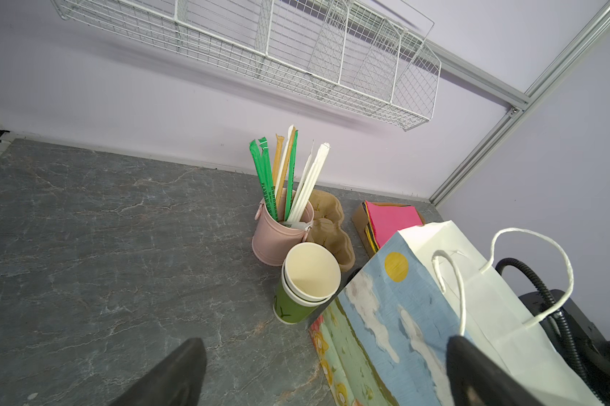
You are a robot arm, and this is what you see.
### Gripper needs clearance from the pink bucket located at x=274, y=240. Right or left?
right

### If the robot moves its gripper to the left, does the gripper head toward the bag located at x=414, y=299?
no

### relative to the camera, is the pink bucket located at x=274, y=240 farther or closer than the bag located at x=414, y=299?
farther

